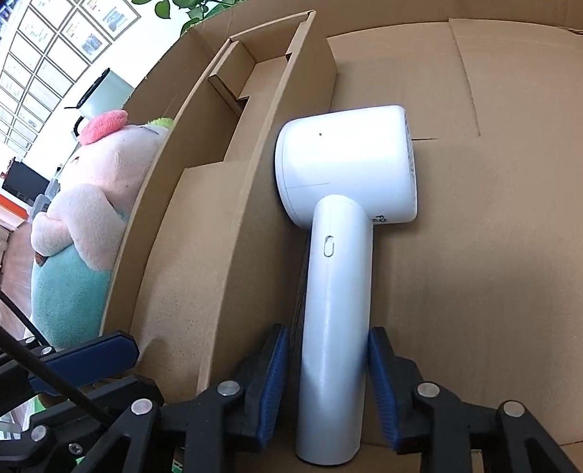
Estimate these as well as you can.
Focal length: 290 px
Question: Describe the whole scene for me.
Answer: A white hair dryer lies in an open brown cardboard box, with the black fingers of a gripper on either side of its handle. Outside the box on the left is a soft pink and teal plush toy. Some green leaves and a white surface with a grid pattern can be seen near the top.

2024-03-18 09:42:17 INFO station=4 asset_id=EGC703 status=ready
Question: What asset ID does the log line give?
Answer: The asset ID is EGC703.

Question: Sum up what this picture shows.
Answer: A black gripper reaches into a cardboard box toward the handle of a white hair dryer.

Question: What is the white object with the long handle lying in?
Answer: It is lying in an open cardboard box.

Question: Along the viewing direction, how far away is pixel (x=116, y=271) in millimetres?
Answer: 138 mm

Question: Could you estimate how far pixel (x=365, y=85) is from the camera in millimetres?
Answer: 201 mm

